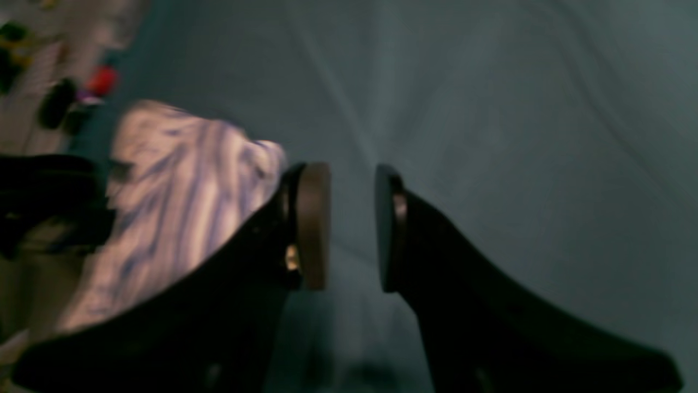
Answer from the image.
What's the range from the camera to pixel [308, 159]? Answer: Approximately 0.224 m.
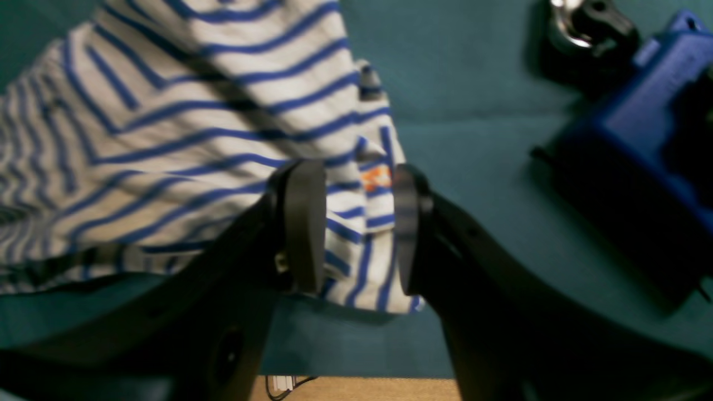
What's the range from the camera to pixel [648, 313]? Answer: Approximately 0.185 m.
